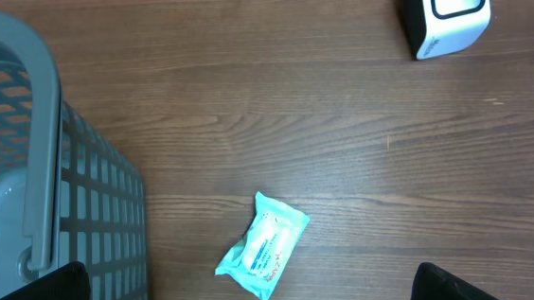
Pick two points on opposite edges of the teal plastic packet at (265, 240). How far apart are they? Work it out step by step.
Actual size ≈ 12.3 cm
Edges: (241, 286), (285, 204)
Size in pixels = sqrt((285 - 241)^2 + (286 - 204)^2) = 93 px
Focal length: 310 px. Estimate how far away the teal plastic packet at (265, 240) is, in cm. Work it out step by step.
Distance = focal length * actual size / size in pixels = 310 * 12.3 / 93 = 41.0 cm
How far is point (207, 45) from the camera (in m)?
0.501
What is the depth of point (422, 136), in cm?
44.8
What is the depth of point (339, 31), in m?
0.491
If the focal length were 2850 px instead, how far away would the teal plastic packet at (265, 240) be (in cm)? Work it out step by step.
Distance = focal length * actual size / size in pixels = 2850 * 12.3 / 93 = 376.9 cm
